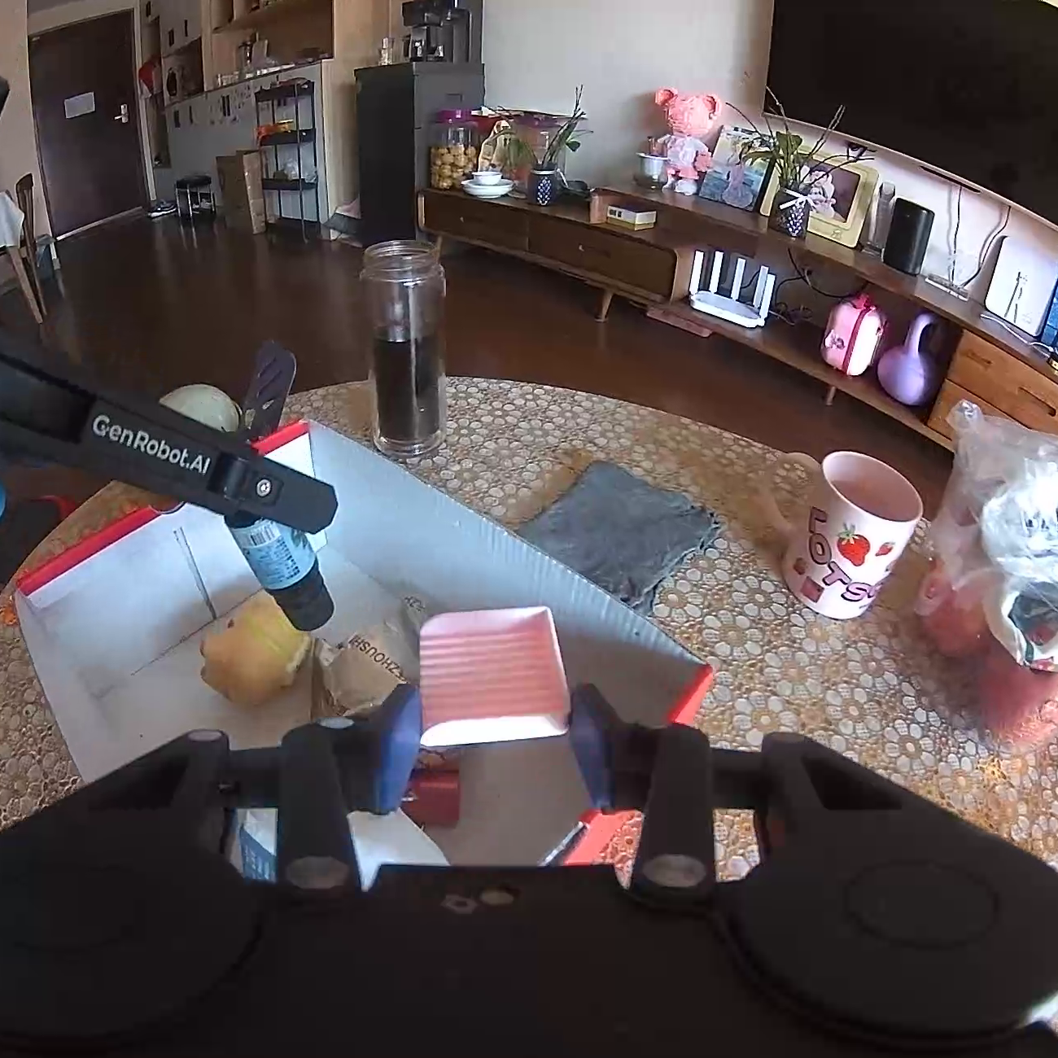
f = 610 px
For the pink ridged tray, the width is 3.7 centimetres.
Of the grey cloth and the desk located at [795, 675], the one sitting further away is the grey cloth.
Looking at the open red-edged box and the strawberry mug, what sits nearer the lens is the open red-edged box.
